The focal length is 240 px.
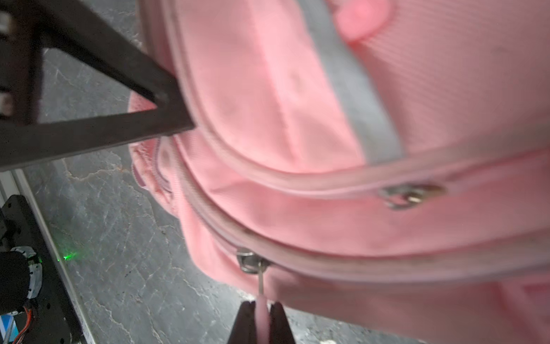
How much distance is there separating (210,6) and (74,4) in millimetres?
45

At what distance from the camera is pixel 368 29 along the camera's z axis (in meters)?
0.08

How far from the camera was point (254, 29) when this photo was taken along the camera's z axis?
87mm

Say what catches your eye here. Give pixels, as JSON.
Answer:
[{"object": "metal slider", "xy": [247, 260]}]

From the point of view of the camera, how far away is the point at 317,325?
181 millimetres

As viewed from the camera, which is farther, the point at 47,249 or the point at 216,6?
the point at 47,249

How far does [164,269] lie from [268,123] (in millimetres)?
206

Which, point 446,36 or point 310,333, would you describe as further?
point 310,333

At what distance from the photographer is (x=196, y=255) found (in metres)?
0.12

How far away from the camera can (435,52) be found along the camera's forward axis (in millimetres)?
72

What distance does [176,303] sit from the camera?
215mm

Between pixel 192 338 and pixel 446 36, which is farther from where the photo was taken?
pixel 192 338

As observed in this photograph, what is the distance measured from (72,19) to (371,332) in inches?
8.99

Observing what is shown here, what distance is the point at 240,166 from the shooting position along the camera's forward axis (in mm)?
79

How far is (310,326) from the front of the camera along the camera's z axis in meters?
0.18

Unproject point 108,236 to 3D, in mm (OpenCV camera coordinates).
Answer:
(-182, 66, 248)

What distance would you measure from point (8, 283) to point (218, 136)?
1.050 feet

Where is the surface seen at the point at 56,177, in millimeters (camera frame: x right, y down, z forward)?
(-274, 6, 283)
